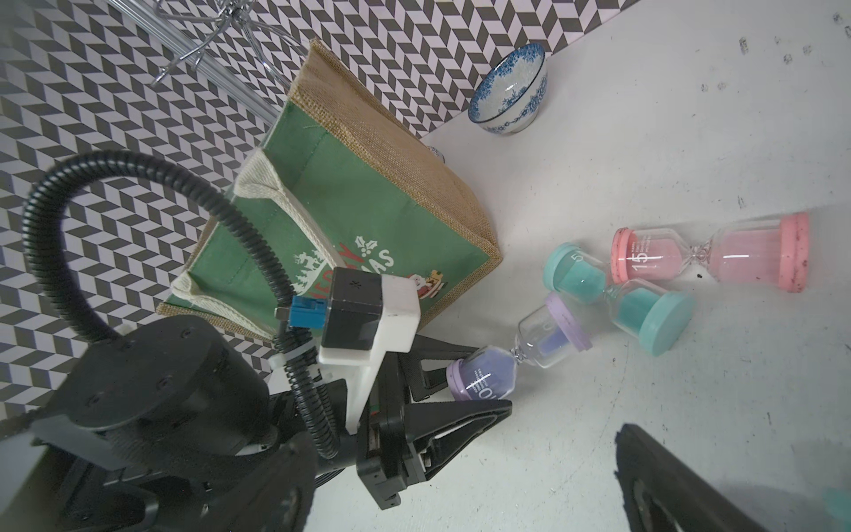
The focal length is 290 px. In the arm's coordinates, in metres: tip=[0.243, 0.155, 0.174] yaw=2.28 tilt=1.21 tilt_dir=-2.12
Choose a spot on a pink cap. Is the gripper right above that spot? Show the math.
Pink cap: at (796, 222)
Where the gripper would land: (602, 483)
Offset right in the picture ≈ 0.148 m
Offset up in the picture ≈ 0.110 m
Picture right, in the arm's axes = (cos(yaw), sin(yaw)) = (cos(2.28), sin(2.28)) = (-0.651, 0.759)
Picture up, in the arm's axes = (-sin(yaw), cos(yaw)) = (-0.759, -0.651)
Move = offset right × picture right + offset up × picture up = 0.148 × (-0.651, 0.759) + 0.110 × (-0.759, -0.651) = (-0.180, 0.041) m
Target = tip + move = (0.243, 0.155) + (-0.180, 0.041) = (0.063, 0.196) m
Distance to move = √((-0.180)² + 0.041²) = 0.185 m
Lined up (within 0.02 m)? 0.185 ≥ 0.02, so no
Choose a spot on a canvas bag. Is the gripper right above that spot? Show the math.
Canvas bag: at (400, 218)
Where the gripper would land: (602, 483)
Offset right in the picture ≈ -0.095 m
Offset up in the picture ≈ 0.198 m
Picture right, in the arm's axes = (cos(yaw), sin(yaw)) = (cos(2.28), sin(2.28)) = (-0.651, 0.759)
Picture up, in the arm's axes = (-sin(yaw), cos(yaw)) = (-0.759, -0.651)
Move = offset right × picture right + offset up × picture up = -0.095 × (-0.651, 0.759) + 0.198 × (-0.759, -0.651) = (-0.088, -0.201) m
Target = tip + move = (0.243, 0.155) + (-0.088, -0.201) = (0.155, -0.046) m
Distance to move = √((-0.088)² + (-0.201)²) = 0.219 m
Lined up (within 0.02 m)? 0.219 ≥ 0.02, so no
